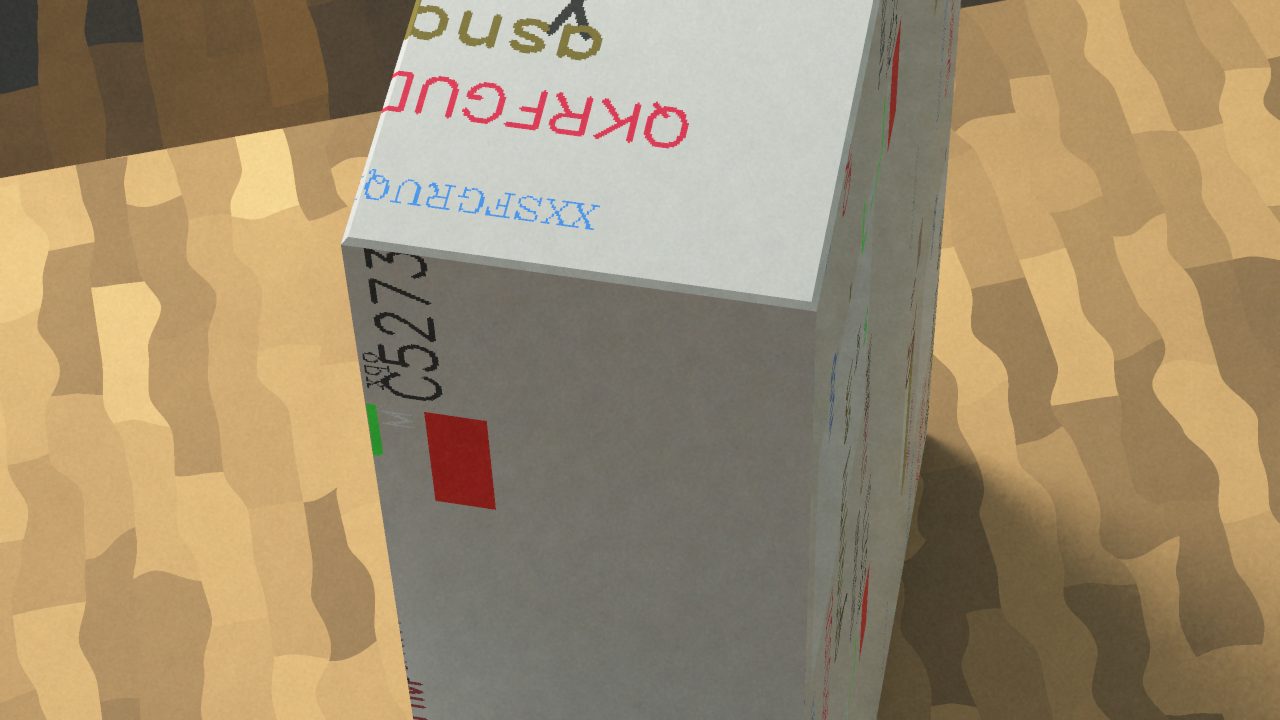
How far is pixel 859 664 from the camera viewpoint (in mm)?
635

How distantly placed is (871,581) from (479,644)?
14.4 centimetres

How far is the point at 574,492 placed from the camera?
0.470 meters

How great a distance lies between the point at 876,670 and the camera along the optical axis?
701mm

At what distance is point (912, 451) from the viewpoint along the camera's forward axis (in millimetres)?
720

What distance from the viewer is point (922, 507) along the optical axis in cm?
76.2

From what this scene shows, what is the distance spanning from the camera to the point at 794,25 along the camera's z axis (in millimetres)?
453

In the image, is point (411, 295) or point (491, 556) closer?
point (411, 295)

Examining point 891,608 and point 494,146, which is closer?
point 494,146

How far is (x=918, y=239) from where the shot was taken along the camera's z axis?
2.063ft

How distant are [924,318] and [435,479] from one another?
0.235 metres

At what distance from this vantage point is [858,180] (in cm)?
46.4

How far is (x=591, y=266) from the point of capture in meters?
0.430

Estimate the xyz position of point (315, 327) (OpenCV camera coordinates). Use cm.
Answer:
(-7.5, -0.8, 79.5)

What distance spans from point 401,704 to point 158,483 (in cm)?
8.1

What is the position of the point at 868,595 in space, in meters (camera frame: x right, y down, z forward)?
(0.042, 0.043, 0.632)

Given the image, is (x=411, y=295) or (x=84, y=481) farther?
(x=84, y=481)

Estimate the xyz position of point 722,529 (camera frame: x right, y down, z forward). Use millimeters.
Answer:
(11, 23, 470)

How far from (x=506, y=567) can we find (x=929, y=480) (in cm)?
29.0

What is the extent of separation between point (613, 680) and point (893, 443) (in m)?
0.147

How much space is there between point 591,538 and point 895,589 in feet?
0.860

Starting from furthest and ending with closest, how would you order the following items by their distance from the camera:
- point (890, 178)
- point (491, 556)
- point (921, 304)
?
point (921, 304) > point (890, 178) > point (491, 556)

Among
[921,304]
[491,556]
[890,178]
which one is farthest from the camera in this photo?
[921,304]
